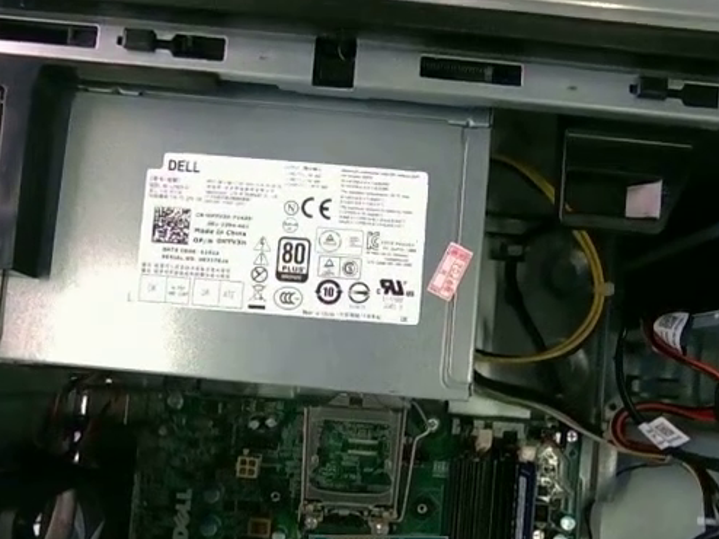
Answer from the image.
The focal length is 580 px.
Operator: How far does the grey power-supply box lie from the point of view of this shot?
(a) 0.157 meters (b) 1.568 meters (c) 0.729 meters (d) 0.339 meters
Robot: a
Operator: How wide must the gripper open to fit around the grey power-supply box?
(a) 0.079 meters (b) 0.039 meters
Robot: a
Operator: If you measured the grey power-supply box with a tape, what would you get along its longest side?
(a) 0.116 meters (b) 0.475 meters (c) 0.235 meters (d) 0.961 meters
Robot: a
